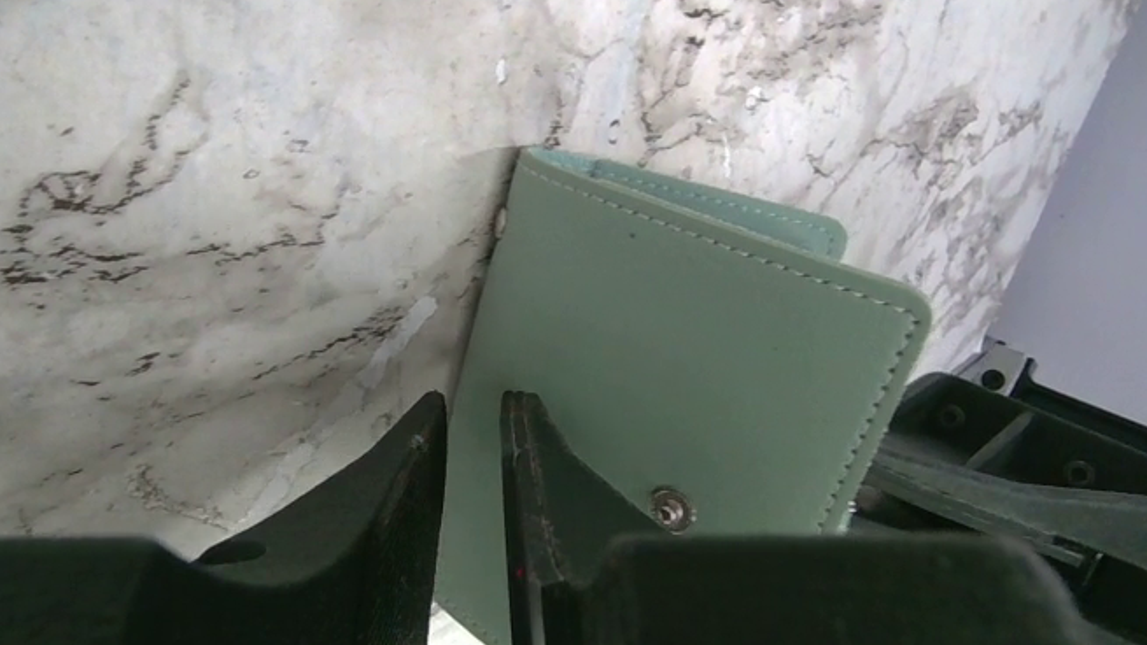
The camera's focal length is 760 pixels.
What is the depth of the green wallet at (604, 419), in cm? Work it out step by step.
True size ≈ 8.0 cm
Opposite edges: (460, 383), (859, 484)
Size in pixels = sqrt((859 - 460)^2 + (484 - 383)^2) = 412 px
Distance = focal length * true size / size in pixels = 760 * 8.0 / 412 = 14.8 cm
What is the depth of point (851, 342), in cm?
12.2
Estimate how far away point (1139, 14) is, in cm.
57.0
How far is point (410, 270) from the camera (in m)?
0.146
